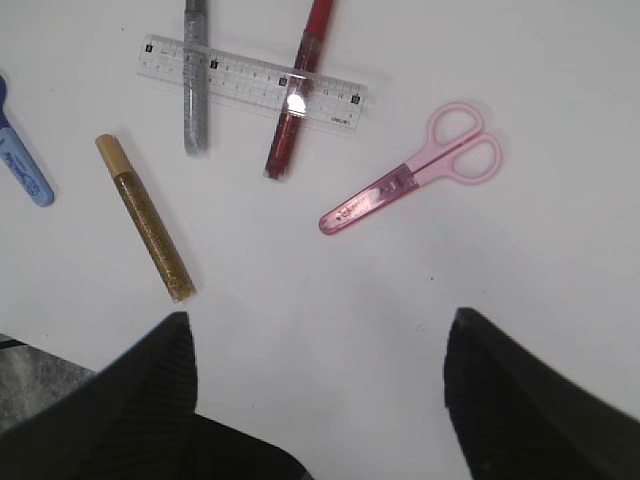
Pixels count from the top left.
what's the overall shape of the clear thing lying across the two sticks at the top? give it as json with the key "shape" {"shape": "long thin rectangle"}
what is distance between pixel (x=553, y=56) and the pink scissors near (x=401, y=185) 4.7 inches
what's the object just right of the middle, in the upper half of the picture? a pair of scissors
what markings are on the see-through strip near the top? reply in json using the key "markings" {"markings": "measuring lines and numbers"}
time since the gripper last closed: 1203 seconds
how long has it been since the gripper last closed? it's been 1203 seconds since the gripper last closed.
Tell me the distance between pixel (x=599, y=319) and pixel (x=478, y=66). 6.6 inches
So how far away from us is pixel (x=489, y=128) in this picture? 12.1 inches
